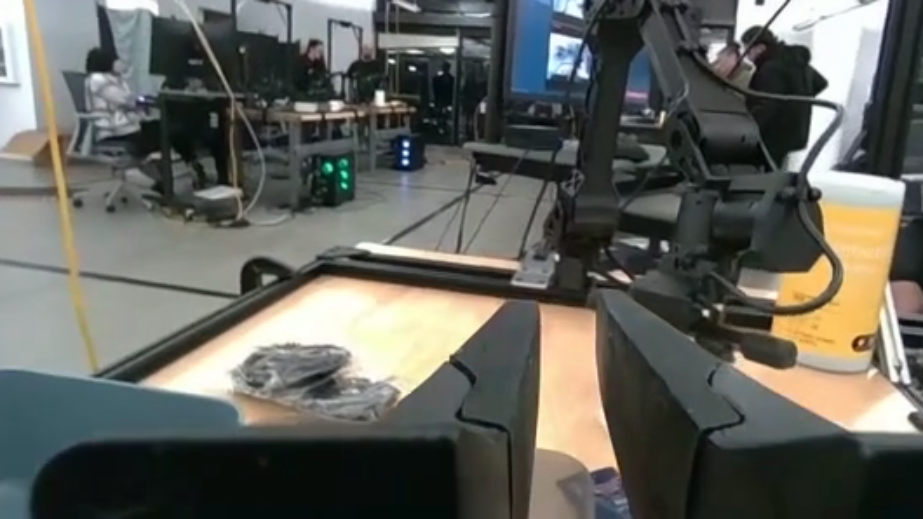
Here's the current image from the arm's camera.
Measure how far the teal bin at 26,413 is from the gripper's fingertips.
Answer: About 42.2 cm.
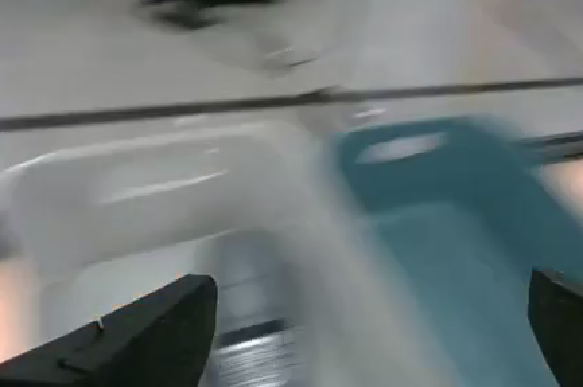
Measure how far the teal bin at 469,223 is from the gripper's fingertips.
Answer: About 22.5 cm.
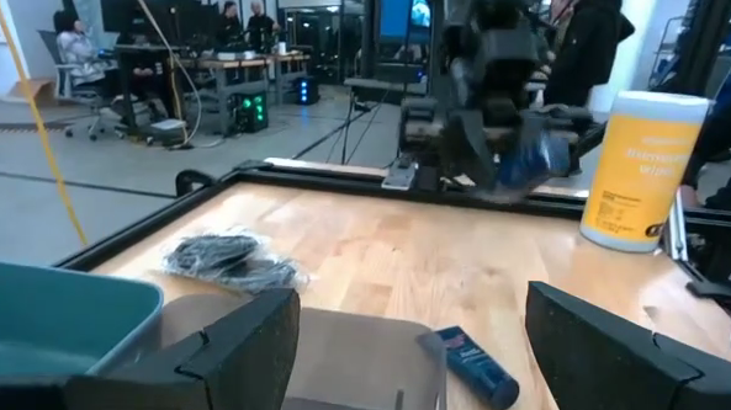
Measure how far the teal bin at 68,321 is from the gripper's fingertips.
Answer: About 34.3 cm.
